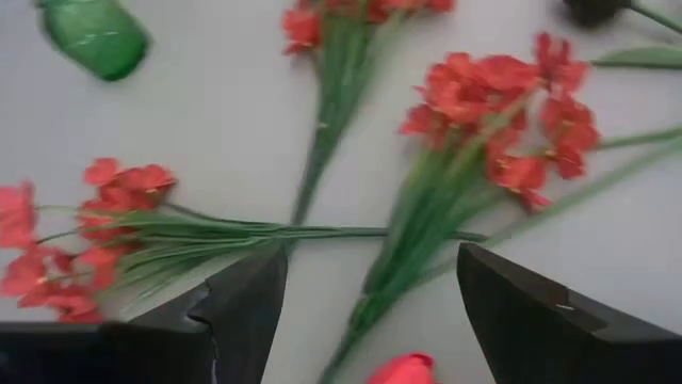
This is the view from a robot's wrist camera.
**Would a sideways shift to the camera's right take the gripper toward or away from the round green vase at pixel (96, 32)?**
away from

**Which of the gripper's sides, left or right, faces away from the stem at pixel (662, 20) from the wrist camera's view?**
left

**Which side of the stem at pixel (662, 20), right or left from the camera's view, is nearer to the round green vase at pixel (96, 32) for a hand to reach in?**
left

